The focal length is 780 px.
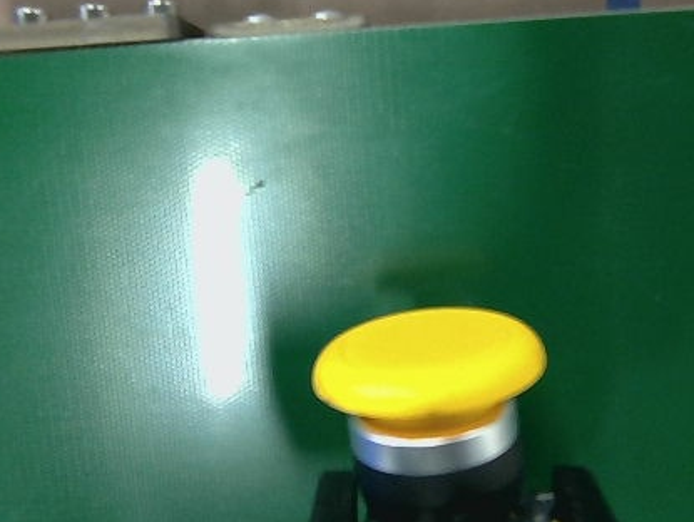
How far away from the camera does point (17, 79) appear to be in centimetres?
17.0

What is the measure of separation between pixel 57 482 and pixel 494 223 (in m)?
0.12

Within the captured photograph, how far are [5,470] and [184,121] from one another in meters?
0.09

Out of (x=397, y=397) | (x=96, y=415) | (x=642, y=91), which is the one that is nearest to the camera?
(x=397, y=397)

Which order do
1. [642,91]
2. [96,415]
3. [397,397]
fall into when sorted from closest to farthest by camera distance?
[397,397] < [642,91] < [96,415]

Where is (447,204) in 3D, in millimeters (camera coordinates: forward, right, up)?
(167, 22, 12)

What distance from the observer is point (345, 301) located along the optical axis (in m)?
0.17

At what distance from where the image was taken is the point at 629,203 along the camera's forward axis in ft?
0.54

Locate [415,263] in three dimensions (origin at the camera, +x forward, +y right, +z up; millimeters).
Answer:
(170, 15, -1)

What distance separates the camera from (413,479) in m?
0.13

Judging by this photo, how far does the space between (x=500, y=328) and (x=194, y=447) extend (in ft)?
0.26

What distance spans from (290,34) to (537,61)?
0.174 ft

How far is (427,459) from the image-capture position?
130 millimetres

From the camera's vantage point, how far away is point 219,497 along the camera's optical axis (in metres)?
0.18

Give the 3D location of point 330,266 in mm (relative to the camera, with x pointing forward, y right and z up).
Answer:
(172, -4, -1)

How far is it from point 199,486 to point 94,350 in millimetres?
39

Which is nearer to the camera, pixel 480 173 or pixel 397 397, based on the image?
pixel 397 397

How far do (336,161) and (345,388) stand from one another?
55 mm

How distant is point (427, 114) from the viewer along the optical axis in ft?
0.54

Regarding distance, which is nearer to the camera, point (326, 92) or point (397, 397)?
point (397, 397)

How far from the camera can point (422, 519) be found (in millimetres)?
132

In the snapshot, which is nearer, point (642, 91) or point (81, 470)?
point (642, 91)

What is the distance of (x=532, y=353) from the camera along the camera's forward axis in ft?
0.45
